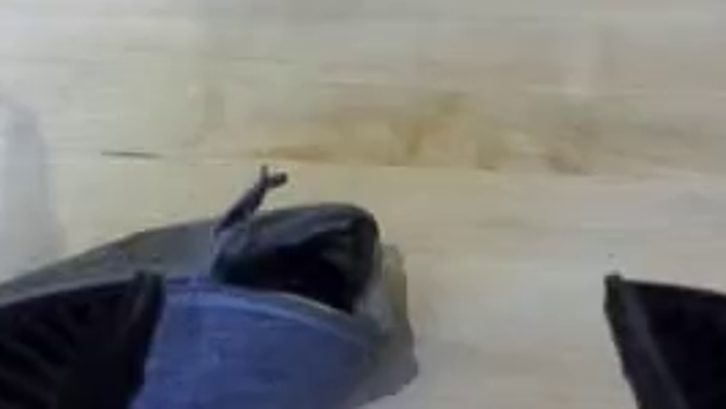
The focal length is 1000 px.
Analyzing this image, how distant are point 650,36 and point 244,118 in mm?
213

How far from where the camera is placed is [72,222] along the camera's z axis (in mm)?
514

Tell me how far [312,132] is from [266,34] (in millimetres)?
73

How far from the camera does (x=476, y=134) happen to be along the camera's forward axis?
49.6 cm

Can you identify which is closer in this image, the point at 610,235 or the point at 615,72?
the point at 610,235

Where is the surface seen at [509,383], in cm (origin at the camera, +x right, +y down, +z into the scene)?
(6.4, 7.8, 43.3)

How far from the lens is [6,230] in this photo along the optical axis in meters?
0.52

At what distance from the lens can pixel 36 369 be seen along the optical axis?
0.15 meters

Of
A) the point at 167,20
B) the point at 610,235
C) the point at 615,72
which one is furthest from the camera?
the point at 167,20

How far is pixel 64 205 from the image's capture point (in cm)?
52.0

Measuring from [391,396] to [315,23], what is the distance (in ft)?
0.71

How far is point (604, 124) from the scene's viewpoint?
1.596 ft

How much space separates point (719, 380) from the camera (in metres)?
0.14

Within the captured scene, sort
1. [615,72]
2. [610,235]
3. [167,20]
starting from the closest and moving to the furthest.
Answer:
[610,235] < [615,72] < [167,20]

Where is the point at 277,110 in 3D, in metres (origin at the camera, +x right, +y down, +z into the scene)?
(-0.045, -0.049, 0.524)

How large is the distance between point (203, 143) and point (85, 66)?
9.4cm

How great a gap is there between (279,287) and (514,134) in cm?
16.3

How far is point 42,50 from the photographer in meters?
0.57

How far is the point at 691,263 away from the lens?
0.44 metres

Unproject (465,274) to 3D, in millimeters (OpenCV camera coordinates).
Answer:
(47, 32, 461)

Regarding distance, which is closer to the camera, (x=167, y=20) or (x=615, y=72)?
(x=615, y=72)

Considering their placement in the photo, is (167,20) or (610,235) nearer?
(610,235)

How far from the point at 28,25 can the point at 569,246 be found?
0.34 m
